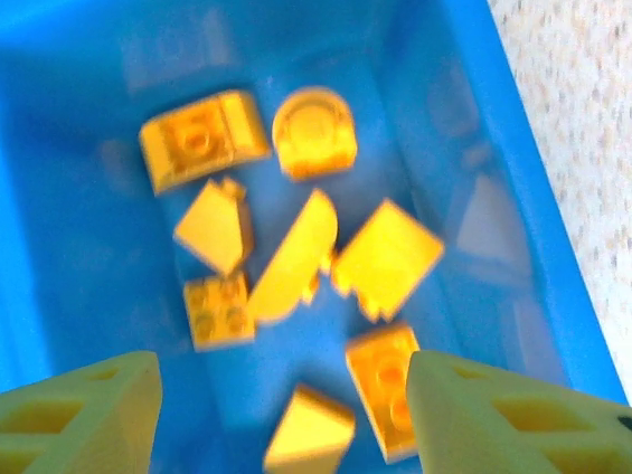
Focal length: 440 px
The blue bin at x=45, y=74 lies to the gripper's left.
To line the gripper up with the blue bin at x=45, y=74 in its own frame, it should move 8.2cm to the left and 4.8cm up.
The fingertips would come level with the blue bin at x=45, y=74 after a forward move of 8.6cm.
